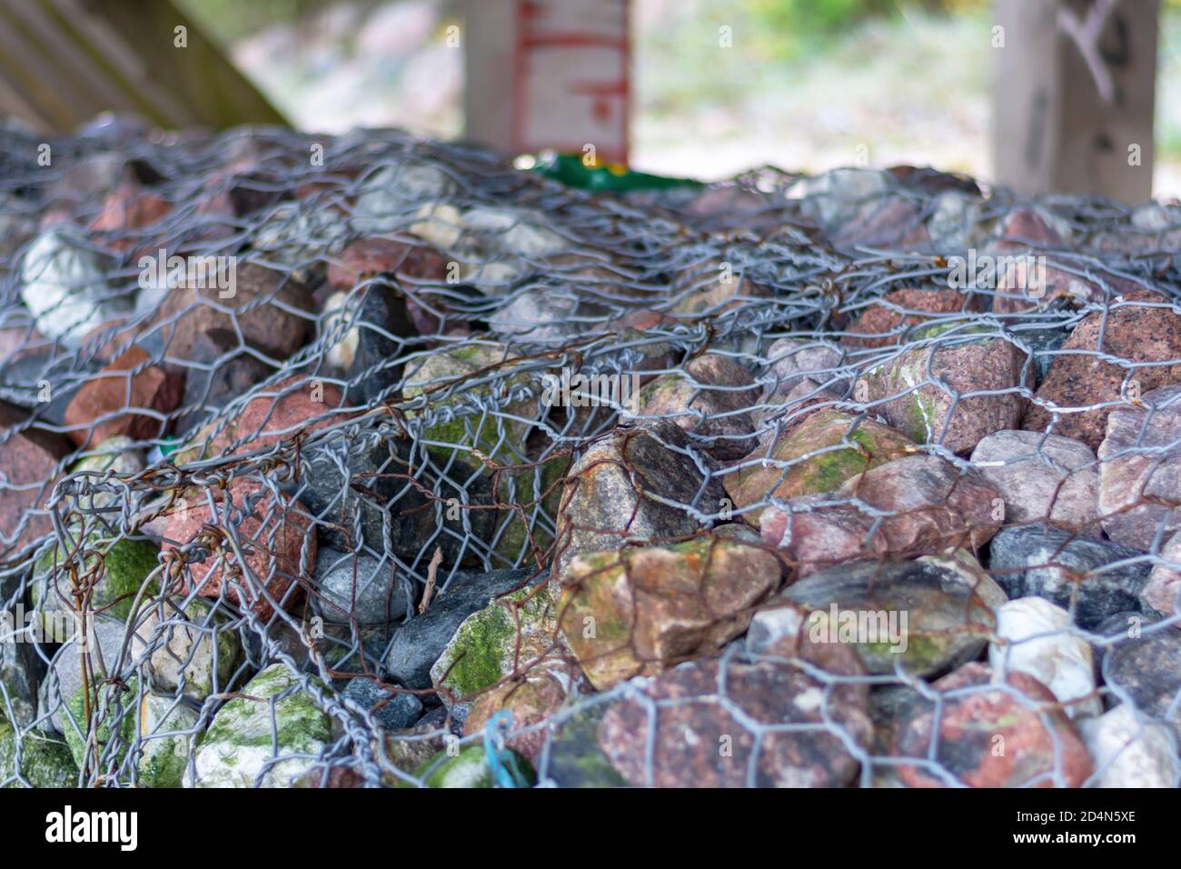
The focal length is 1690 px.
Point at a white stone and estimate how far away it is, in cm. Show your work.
Location: (1046, 652)
Edges: (1002, 606), (1102, 711)
Apparent size = sqrt((1102 - 1002)^2 + (711 - 606)^2) = 145 px
Physical size: about 9.9 cm
Distance = focal length * physical size / apparent size = 1690 * 9.9 / 145 = 115.4 cm
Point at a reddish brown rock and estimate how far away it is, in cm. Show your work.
Location: (729, 716)
Edges: (599, 740), (866, 710)
Apparent size = sqrt((866 - 599)^2 + (740 - 710)^2) = 269 px
Physical size: about 17.7 cm
Distance = focal length * physical size / apparent size = 1690 * 17.7 / 269 = 111.2 cm
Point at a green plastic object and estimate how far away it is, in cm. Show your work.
Location: (602, 174)
Edges: (532, 164), (700, 185)
Apparent size = sqrt((700 - 532)^2 + (185 - 164)^2) = 169 px
Physical size: about 23.5 cm
Distance = focal length * physical size / apparent size = 1690 * 23.5 / 169 = 235.0 cm
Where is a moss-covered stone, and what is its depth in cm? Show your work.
Location: (660, 602)
Edges: (563, 635), (779, 564)
Apparent size = sqrt((779 - 563)^2 + (635 - 564)^2) = 227 px
Physical size: about 16.2 cm
Distance = focal length * physical size / apparent size = 1690 * 16.2 / 227 = 120.6 cm
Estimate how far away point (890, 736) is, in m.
1.122
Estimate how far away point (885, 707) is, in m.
1.140
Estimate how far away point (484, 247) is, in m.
1.877
